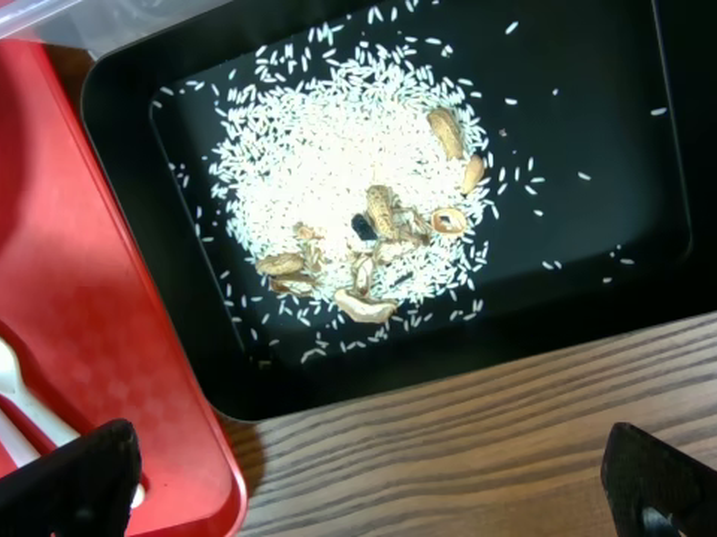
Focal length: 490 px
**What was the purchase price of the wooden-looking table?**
The photo cannot show its price.

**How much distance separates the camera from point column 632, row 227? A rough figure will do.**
Roughly 24 cm

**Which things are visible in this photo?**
A black tray, rice-like grains, peanut shells, a small dark object, a red tray, white utensils, part of a clear container, a wood-grain surface and black gripper fingers.

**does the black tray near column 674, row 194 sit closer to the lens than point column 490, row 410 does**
Yes

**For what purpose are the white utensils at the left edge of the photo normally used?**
Eating or serving food.

